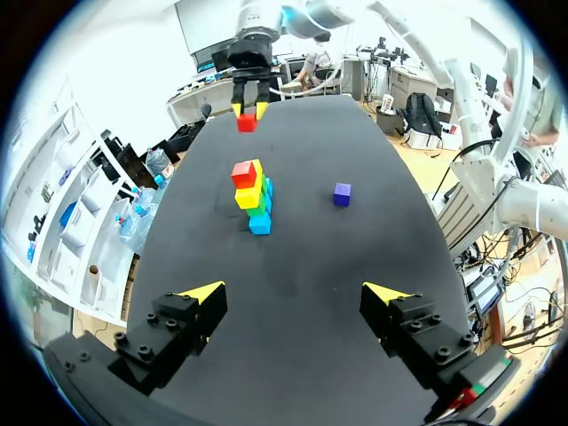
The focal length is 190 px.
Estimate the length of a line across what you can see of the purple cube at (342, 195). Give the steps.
Actual span: about 4.4 cm
Edge pixels: (342, 184), (342, 207)
Span in pixels = 207 - 184 = 23 px
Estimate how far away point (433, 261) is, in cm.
25.4
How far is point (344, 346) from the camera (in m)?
0.211
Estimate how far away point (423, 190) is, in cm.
125.2
